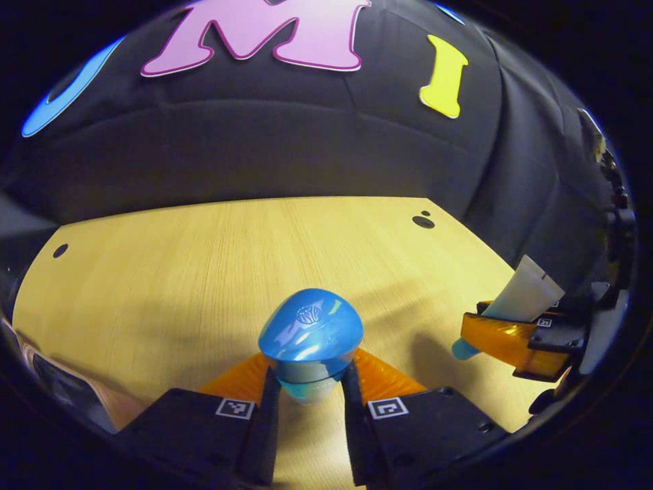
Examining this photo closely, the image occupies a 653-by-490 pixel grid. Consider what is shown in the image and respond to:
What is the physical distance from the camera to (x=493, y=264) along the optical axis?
1.205 ft

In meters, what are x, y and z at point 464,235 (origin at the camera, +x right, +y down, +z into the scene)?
(0.325, -0.028, 0.444)

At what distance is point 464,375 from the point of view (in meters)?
0.176

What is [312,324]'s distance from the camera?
86 mm

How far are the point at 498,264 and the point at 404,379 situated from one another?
443 mm

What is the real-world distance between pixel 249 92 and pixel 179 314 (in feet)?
1.269

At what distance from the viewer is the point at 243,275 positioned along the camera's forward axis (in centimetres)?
26.8

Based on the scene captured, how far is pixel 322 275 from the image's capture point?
29.1 cm

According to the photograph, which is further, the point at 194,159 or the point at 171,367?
the point at 194,159

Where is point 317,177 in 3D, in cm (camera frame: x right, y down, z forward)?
(-1.8, -15.5, 42.6)

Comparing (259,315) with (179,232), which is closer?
(259,315)

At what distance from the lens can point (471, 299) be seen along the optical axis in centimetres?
28.2

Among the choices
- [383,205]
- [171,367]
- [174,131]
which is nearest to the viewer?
[171,367]

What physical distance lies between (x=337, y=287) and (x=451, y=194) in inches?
20.84

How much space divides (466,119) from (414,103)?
194 millimetres

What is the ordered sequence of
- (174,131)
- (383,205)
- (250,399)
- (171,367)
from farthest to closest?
(383,205)
(174,131)
(171,367)
(250,399)

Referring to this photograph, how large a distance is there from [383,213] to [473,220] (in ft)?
1.510

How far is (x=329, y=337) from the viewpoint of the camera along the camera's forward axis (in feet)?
0.277

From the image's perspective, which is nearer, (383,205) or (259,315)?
(259,315)

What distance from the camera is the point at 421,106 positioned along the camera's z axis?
356 mm

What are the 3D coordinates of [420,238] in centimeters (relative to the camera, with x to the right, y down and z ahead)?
(18.0, -1.5, 39.9)

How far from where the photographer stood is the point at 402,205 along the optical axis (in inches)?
20.14

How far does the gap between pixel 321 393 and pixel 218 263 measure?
23.6cm
